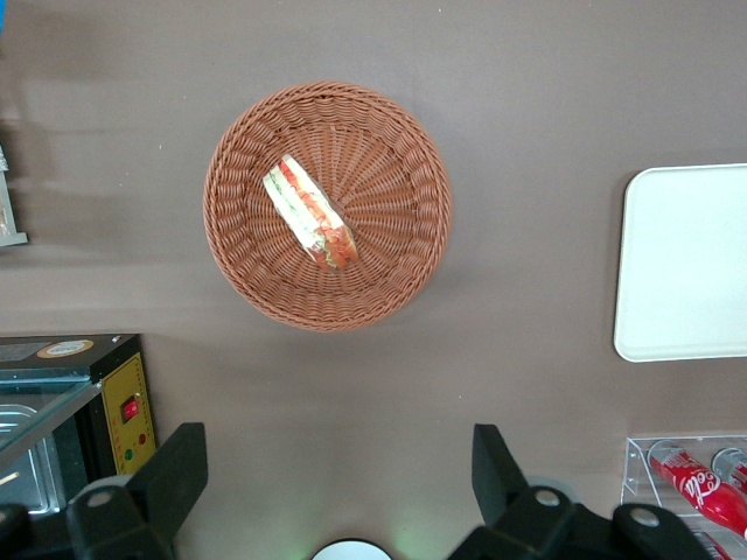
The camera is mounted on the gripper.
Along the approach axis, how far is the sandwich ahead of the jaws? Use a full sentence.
The approach-axis offset between the TCP and the sandwich is 33.6cm.
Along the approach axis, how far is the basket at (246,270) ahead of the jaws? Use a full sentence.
The approach-axis offset between the TCP and the basket is 41.3cm.
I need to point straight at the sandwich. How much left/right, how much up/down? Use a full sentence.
To aim the arm at the sandwich, jog it 5.6cm to the left and 7.7cm up.
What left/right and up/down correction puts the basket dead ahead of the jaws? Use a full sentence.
The alignment correction needed for the basket in the tool frame is 14.9cm to the left and 0.4cm up.
